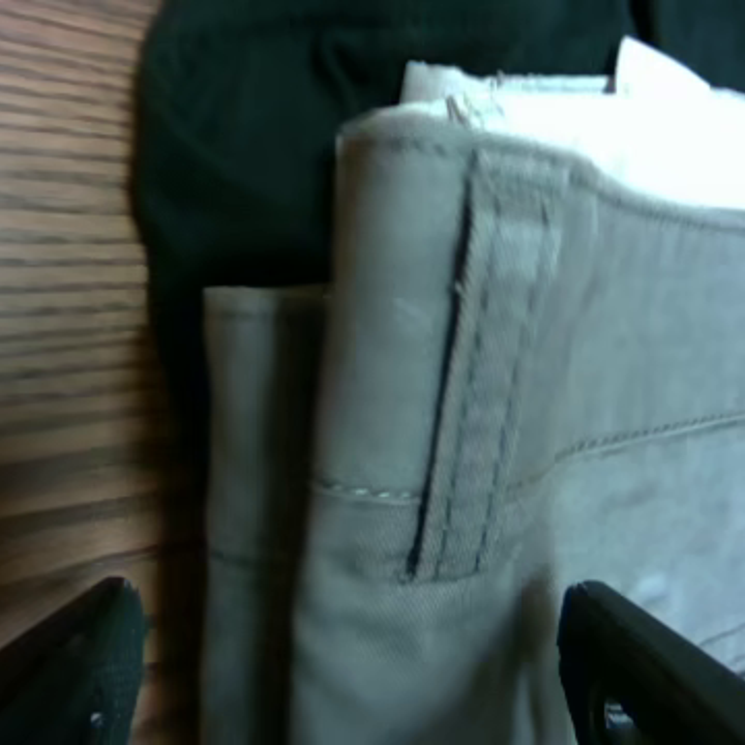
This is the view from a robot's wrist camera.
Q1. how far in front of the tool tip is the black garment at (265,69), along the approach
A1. Approx. 0.073 meters.

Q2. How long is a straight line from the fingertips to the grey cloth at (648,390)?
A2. Approx. 0.071 meters.

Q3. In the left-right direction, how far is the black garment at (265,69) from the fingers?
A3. Left by 0.017 meters.

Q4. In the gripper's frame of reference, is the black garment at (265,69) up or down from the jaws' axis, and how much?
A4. Up by 0.070 meters.

